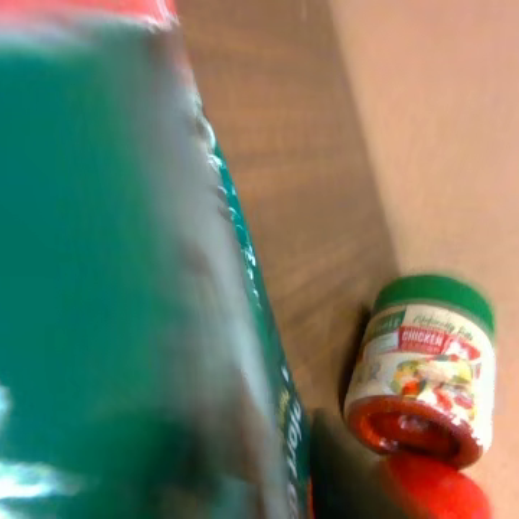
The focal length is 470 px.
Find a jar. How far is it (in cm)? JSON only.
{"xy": [418, 405], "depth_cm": 20.7}
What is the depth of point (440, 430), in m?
0.218
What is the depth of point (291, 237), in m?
0.239
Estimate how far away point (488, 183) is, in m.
0.313
